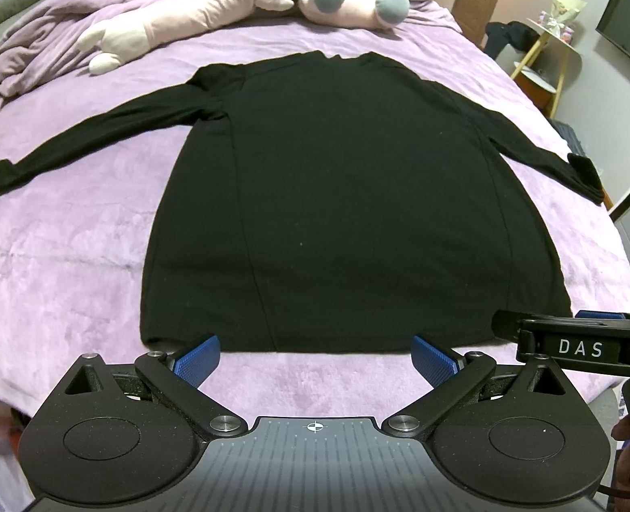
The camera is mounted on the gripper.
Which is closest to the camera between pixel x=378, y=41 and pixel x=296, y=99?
Pixel x=296, y=99
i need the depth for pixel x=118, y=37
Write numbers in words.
Four hundred fifty-five millimetres
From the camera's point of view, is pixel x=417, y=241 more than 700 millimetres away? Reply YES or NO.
NO
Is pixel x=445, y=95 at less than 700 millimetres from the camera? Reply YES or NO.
YES
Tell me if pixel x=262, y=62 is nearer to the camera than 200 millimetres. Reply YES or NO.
NO
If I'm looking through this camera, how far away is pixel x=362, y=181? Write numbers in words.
Three hundred seventeen millimetres
